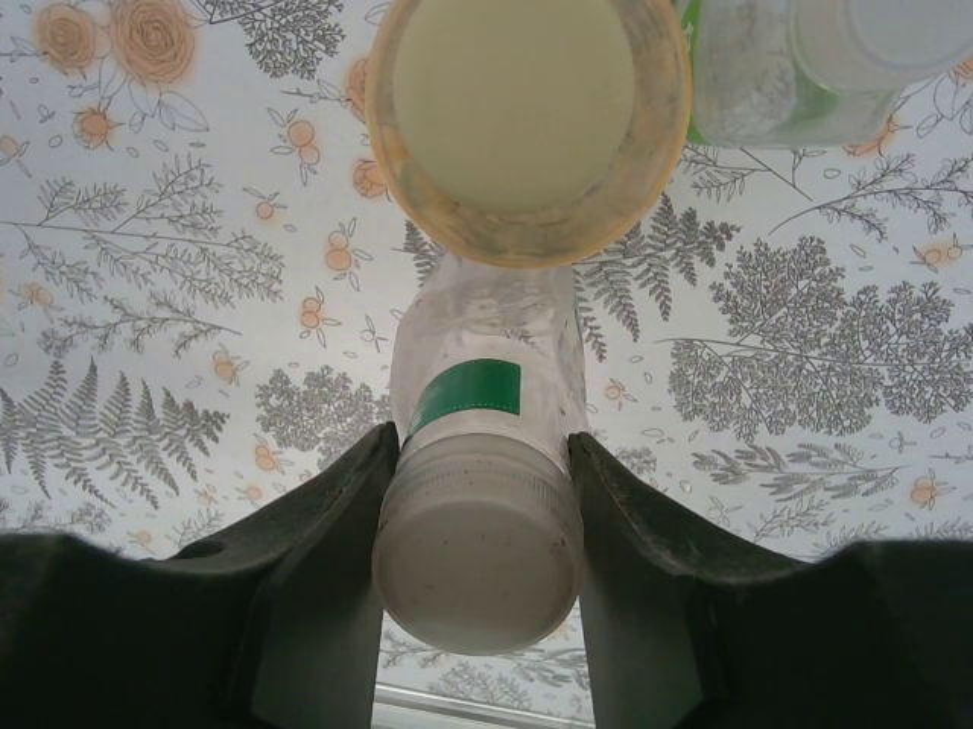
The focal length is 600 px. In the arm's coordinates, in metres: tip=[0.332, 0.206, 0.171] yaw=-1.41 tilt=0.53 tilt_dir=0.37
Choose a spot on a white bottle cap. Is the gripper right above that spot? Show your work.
White bottle cap: at (479, 555)
Where the gripper would land: (482, 438)
Gap right in the image ~ 0.005 m
Gap up in the image ~ -0.001 m
Image right, in the arm's axes = (cos(yaw), sin(yaw)) = (cos(-1.41), sin(-1.41)) = (0.160, -0.987)
Image up, in the arm's axes = (-sin(yaw), cos(yaw)) = (0.987, 0.160)
Move = gap right * image right + gap up * image up = 0.005 * (0.160, -0.987) + (-0.001) * (0.987, 0.160) = (0.000, -0.005) m
New position = tip + move = (0.332, 0.206) + (0.000, -0.005) = (0.332, 0.201) m
Length of the move = sqrt(0.000**2 + (-0.005)**2) = 0.005 m
Lined up (within 0.02 m)? 0.005 < 0.02, so yes
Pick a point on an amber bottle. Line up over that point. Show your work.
Amber bottle: at (517, 114)
Where the gripper would land: (482, 438)
Gap right in the image ~ 0.011 m
Gap up in the image ~ 0.073 m
Image right, in the arm's axes = (cos(yaw), sin(yaw)) = (cos(-1.41), sin(-1.41)) = (0.160, -0.987)
Image up, in the arm's axes = (-sin(yaw), cos(yaw)) = (0.987, 0.160)
Move = gap right * image right + gap up * image up = 0.011 * (0.160, -0.987) + 0.073 * (0.987, 0.160) = (0.074, 0.001) m
New position = tip + move = (0.332, 0.206) + (0.074, 0.001) = (0.406, 0.207) m
Length of the move = sqrt(0.074**2 + 0.001**2) = 0.074 m
Already lined up (within 0.02 m)? 0.074 >= 0.02, so no
